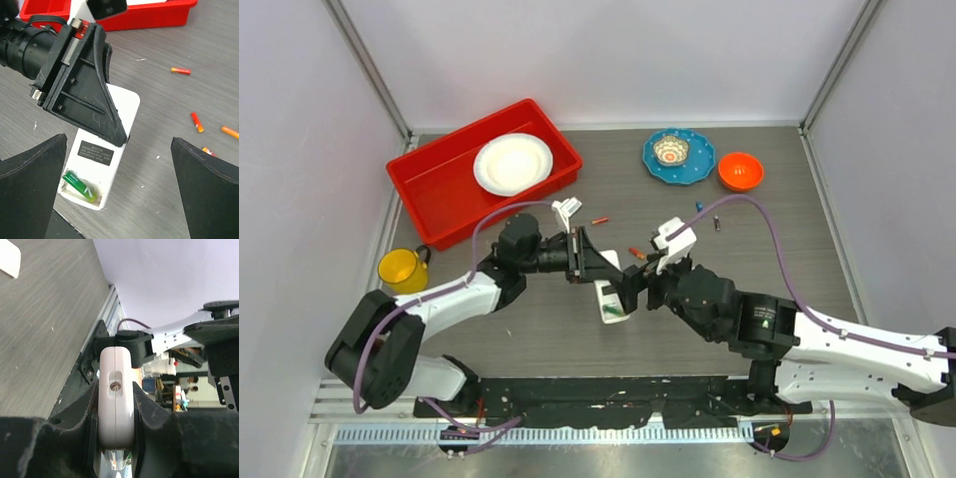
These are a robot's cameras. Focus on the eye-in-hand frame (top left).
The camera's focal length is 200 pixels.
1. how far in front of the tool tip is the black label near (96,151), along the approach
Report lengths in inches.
around 0.9 inches
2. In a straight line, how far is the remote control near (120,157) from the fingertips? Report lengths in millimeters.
around 63 millimeters
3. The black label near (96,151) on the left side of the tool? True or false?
true
